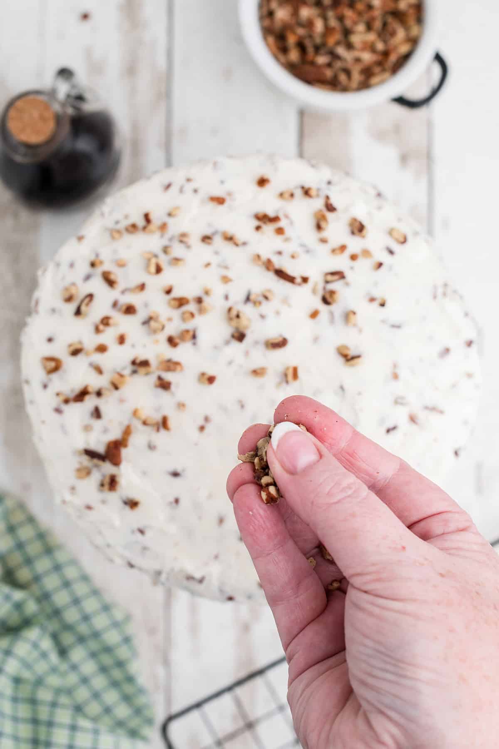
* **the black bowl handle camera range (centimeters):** 65.2
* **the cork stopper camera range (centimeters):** 61.6
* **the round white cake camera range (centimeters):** 56.5
